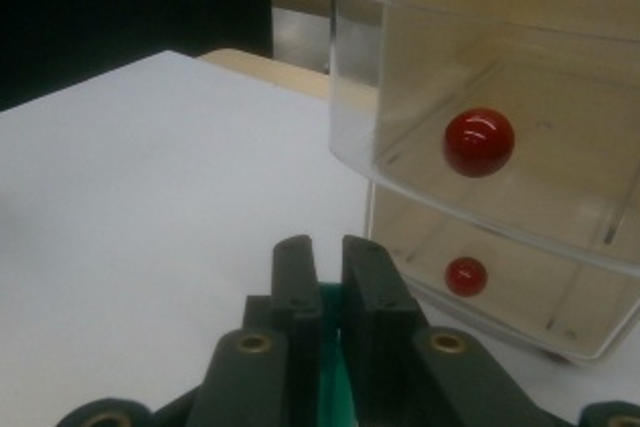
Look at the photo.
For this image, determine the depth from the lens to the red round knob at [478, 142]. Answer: 108 mm
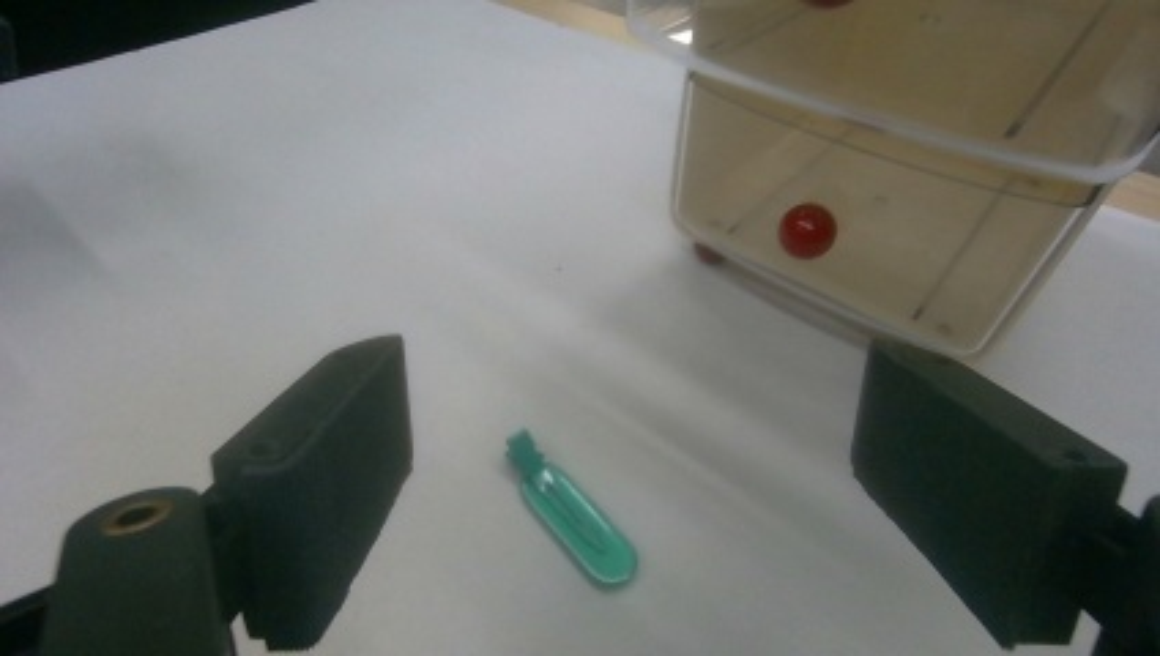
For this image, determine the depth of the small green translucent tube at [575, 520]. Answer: 177 mm
